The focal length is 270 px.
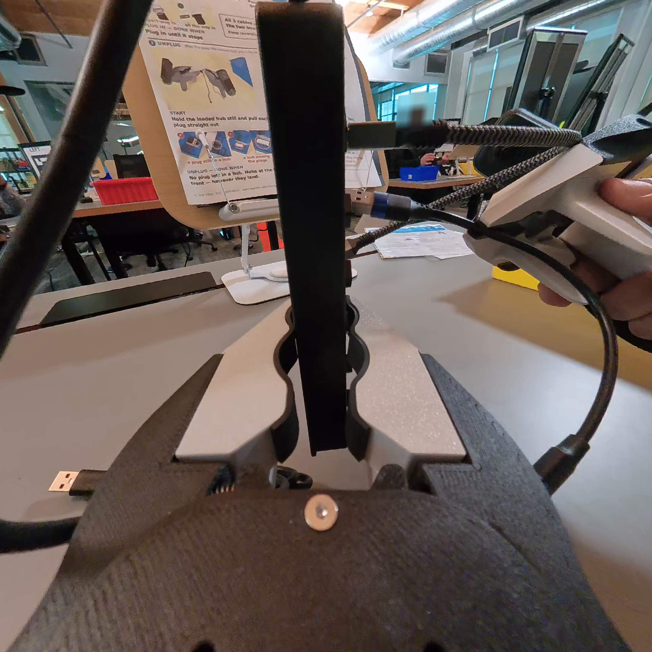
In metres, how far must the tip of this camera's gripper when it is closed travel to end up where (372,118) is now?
0.425

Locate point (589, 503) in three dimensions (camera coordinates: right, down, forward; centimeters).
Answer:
(15.7, 10.5, 16.3)

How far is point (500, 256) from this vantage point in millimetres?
145

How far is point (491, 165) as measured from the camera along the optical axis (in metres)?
0.220

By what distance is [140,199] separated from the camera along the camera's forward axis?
1.431 metres

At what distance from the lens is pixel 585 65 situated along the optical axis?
4.058 meters

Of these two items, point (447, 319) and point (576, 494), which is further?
point (447, 319)

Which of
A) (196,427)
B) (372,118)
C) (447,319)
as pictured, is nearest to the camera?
(196,427)

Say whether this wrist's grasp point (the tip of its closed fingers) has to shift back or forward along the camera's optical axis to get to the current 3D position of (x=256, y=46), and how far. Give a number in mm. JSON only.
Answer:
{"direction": "forward", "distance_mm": 201}

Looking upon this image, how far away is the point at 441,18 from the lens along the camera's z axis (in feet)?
15.030

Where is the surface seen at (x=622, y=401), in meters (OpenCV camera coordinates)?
(0.243, 0.062, 0.224)

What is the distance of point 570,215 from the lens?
0.119 m

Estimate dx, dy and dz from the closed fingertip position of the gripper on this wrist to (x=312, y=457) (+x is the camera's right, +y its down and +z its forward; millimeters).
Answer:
(-10, 110, 45)

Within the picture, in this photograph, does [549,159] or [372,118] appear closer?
[549,159]

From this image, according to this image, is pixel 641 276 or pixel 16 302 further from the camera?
pixel 641 276

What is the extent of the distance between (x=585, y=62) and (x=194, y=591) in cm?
694.5

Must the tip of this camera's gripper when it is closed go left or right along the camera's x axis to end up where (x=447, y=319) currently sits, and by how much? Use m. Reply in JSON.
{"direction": "right", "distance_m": 0.156}

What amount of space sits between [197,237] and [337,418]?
12.829 feet

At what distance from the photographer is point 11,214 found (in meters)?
1.651

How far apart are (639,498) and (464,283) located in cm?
33.2

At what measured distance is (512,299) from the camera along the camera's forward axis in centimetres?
39.0

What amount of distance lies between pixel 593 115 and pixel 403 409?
1.787 meters

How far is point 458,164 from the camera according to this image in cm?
257.3

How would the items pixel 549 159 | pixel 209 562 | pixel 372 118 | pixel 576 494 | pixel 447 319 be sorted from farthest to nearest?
pixel 372 118
pixel 447 319
pixel 576 494
pixel 549 159
pixel 209 562

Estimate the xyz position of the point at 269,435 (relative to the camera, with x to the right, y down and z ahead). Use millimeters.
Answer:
(-14, 27, 68)

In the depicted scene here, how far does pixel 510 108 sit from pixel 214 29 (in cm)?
109.4

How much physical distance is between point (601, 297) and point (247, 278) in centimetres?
46.9
